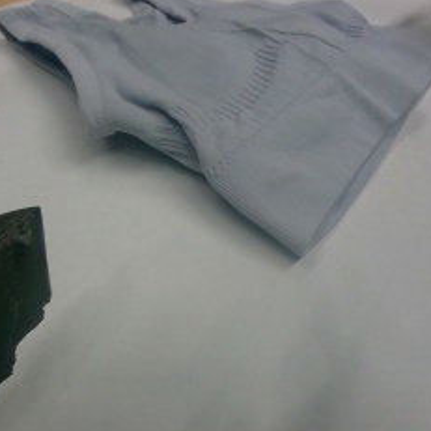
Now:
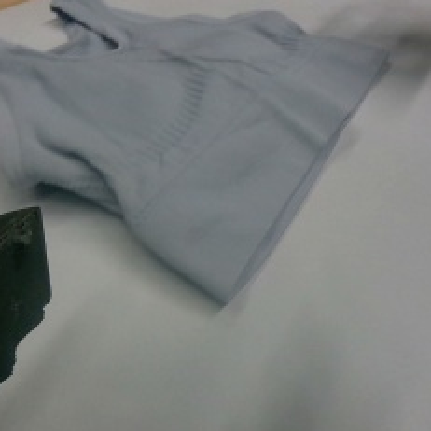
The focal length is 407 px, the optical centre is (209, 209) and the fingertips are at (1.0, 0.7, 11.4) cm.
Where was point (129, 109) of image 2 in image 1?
[204, 72]
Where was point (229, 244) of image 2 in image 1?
[303, 203]
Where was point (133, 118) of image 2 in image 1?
[208, 80]
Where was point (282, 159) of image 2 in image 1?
[353, 131]
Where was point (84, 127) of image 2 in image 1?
[161, 85]
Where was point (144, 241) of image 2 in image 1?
[220, 192]
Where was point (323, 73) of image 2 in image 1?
[389, 59]
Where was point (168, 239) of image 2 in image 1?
[246, 191]
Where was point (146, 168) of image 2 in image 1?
[223, 124]
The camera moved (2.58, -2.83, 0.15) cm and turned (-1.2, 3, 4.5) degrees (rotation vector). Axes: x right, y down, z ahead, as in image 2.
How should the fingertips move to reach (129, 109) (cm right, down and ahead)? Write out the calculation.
In image 1: (204, 72)
Lens distortion: small
Corrected for the turn = (204, 72) rotated by (1.2, -3, -4.5) degrees = (171, 64)
Disparity in y = 64 - 109 = -45 px
Pixels from centre = 64 - 209 = -145 px
Depth = (focal length * move down - pixels from centre * move ahead) / disparity = (407 * (-2.83) - (-145) * 0.15) / (-45) = (-1151.81 - (-21.75)) / (-45) = -1130.06 / (-45) = 25.1 cm
Right of the camera = (x - centre x) * depth / focal length = (129 - 209) * 25.1 / 407 = -4.9 cm
Down from the camera = (y - centre y) * depth / focal length = (109 - 209) * 25.1 / 407 = -6.2 cm
From the fingertips = (right, down, depth) - fingertips = (-4.9, -6.2, 25.1) - (1.0, 0.7, 11.4) = (-5.9, -6.9, 13.7) cm
Between the fingers? no
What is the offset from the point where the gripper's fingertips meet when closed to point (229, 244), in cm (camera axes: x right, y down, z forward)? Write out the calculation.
In image 1: (303, 203)
Lens distortion: small
Corrected for the turn = (303, 203) rotated by (1.2, -3, -4.5) degrees = (280, 188)
Disparity in y = 188 - 244 = -56 px
Pixels from centre = 188 - 209 = -21 px
Depth = (focal length * move down - pixels from centre * move ahead) / disparity = (407 * (-2.83) - (-21) * 0.15) / (-56) = (-1151.81 - (-3.15)) / (-56) = -1148.66 / (-56) = 20.5 cm
Right of the camera = (x - centre x) * depth / focal length = (229 - 209) * 20.5 / 407 = 1.0 cm
Down from the camera = (y - centre y) * depth / focal length = (244 - 209) * 20.5 / 407 = 1.8 cm
From the fingertips = (right, down, depth) - fingertips = (1.0, 1.8, 20.5) - (1.0, 0.7, 11.4) = (0.0, 1.1, 9.1) cm
Between the fingers? no
